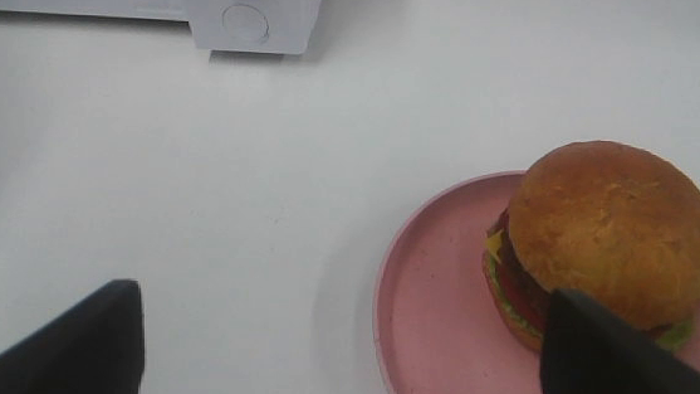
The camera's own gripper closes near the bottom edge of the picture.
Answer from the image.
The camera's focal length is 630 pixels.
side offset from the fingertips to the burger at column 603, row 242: right by 0.111 m
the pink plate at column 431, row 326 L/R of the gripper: right
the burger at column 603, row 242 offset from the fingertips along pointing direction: 0.153 m
